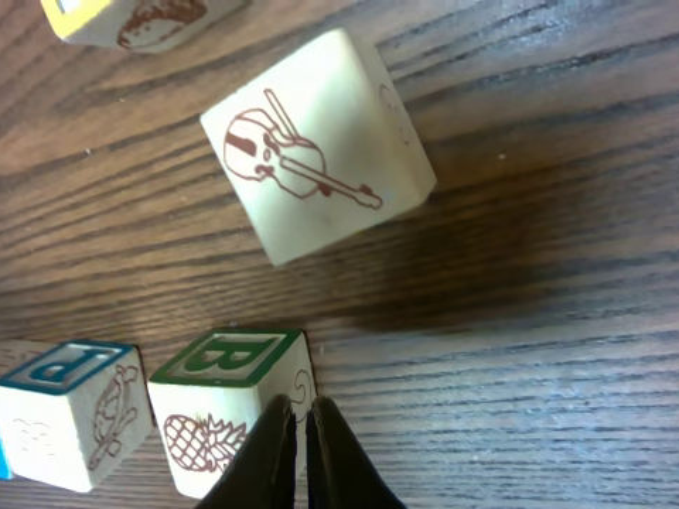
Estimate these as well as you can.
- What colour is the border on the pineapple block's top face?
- The border is green.
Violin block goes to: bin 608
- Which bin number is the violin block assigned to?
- It is assigned to bin 608.
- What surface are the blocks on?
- They are on a dark wood-grain surface.
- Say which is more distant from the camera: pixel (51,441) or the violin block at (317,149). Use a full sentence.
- Comparing the violin block at (317,149) and pixel (51,441), the more distant object is pixel (51,441).
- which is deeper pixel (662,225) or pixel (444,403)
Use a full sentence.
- Comparing how far pixel (662,225) and pixel (444,403) are from the camera, the farther is pixel (444,403).
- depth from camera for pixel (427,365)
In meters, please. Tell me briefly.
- The image puts pixel (427,365) at a depth of 0.112 meters.
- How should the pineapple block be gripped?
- Gently, by two opposite sides
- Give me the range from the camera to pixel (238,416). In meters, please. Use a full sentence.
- The distance from the camera to pixel (238,416) comes out to 0.095 meters.
